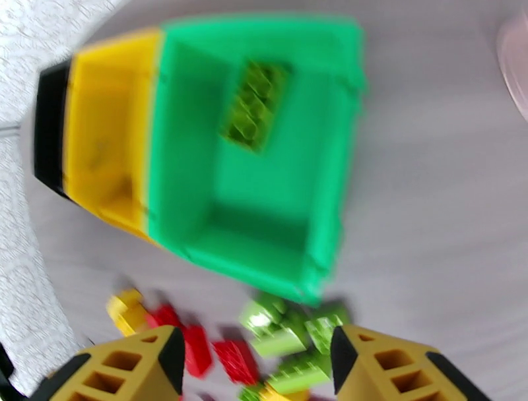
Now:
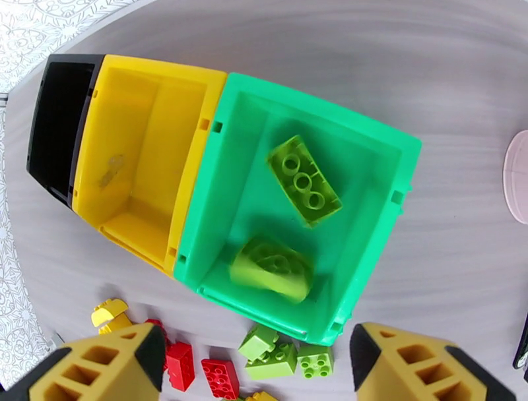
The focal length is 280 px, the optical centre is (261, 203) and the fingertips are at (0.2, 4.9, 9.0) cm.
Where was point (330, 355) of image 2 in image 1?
[344, 316]
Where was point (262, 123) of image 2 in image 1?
[221, 71]
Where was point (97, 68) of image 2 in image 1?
[71, 67]
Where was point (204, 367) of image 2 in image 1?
[217, 350]
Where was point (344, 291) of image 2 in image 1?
[318, 225]
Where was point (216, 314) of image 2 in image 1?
[220, 287]
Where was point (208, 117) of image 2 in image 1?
[155, 74]
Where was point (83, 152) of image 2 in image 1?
[68, 139]
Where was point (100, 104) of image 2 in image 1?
[77, 95]
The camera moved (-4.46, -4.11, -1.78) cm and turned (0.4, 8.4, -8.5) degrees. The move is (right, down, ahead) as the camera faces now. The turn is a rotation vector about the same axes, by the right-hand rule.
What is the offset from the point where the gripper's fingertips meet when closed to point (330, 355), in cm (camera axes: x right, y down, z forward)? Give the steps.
In image 1: (344, 316)
Lens distortion: too large to triangulate
Depth by eye ~ 23.9 cm
Right of the camera ~ 6.9 cm
Down from the camera ~ 15.1 cm
From the fingertips = (right, down, depth) - fingertips = (6.9, 15.1, 23.9) - (0.2, 4.9, 9.0) = (6.7, 10.2, 14.9) cm
Would the fingertips close on that exact spot? no
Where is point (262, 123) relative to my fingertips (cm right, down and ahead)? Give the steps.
In image 1: (221, 71)
Lens distortion: small
Corrected for the turn = (221, 71) rotated by (-0.4, -8.4, 8.5) degrees = (199, 62)
Shift in x = 199 - 262 = -63 px
Pixels from centre = 199 - 261 = -62 px
Depth = (focal length * move right - pixels from centre * move ahead) / shift = (280 * (-4.46) - (-62) * (-1.78)) / (-63) = (-1248.8 - 110.36) / (-63) = -1359.16 / (-63) = 21.6 cm
Right of the camera ~ 0.1 cm
Down from the camera ~ -6.4 cm
From the fingertips = (right, down, depth) - fingertips = (0.1, -6.4, 21.6) - (0.2, 4.9, 9.0) = (-0.1, -11.3, 12.6) cm
Would the fingertips close on that exact spot? no
